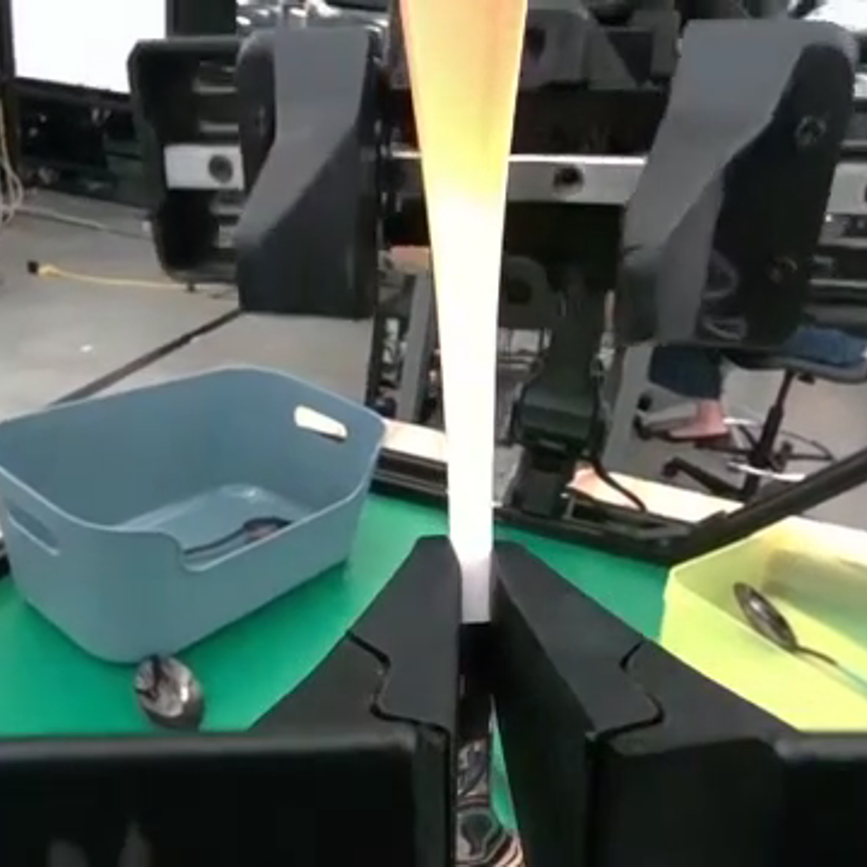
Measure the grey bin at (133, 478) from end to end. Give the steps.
Actual span ~ 27.0 cm
Edges: (10, 555), (375, 464)
Span in pixels = sqrt((375 - 10)**2 + (555 - 464)**2) = 376 px
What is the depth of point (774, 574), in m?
0.67
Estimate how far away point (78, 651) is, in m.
0.51
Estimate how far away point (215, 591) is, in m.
0.51
